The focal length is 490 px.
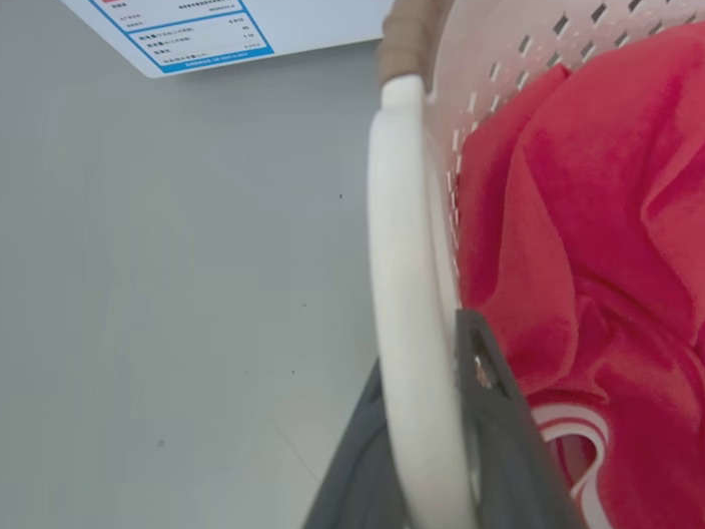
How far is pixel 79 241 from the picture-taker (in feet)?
0.882

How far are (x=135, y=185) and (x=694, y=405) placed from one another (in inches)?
10.29

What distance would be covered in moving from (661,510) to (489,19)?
149mm

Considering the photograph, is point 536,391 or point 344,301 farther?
point 344,301

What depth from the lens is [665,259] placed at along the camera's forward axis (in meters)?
0.127

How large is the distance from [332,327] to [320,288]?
0.019m

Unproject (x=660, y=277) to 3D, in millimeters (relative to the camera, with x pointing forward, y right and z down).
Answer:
(130, 90, 4)

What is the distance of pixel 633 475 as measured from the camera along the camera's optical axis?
137 mm

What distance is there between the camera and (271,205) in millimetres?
251

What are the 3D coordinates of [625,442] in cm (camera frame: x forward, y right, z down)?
(13.7, 8.2, 5.5)

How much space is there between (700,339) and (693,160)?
5.5 centimetres

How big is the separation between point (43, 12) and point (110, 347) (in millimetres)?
187

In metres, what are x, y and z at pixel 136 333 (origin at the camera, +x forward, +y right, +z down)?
(0.256, -0.100, 0.032)

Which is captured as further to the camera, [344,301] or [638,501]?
[344,301]

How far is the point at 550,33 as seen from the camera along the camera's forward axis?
13.6 centimetres

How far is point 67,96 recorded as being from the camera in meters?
0.281

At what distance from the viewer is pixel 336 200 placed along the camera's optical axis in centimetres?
24.5

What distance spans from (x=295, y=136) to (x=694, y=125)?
0.181 m

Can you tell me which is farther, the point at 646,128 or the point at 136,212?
the point at 136,212

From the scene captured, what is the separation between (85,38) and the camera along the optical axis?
0.929 feet

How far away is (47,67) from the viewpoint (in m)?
0.286
